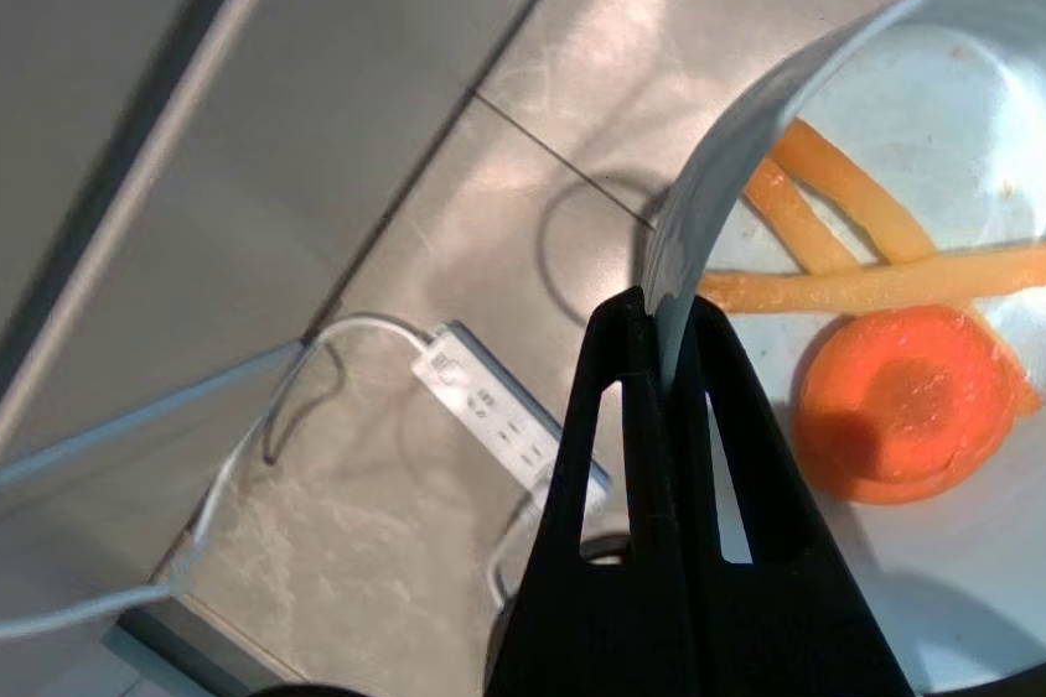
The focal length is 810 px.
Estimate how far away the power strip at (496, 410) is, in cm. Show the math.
True span: about 6.3 cm
Endpoints: (472, 433), (522, 387)
Apparent span = sqrt((522 - 472)^2 + (433 - 387)^2) = 68 px
Distance = focal length * true span / apparent span = 810 * 6.3 / 68 = 75.0 cm
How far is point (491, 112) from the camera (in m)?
0.71
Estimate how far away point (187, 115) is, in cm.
32.0
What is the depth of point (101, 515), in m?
0.52
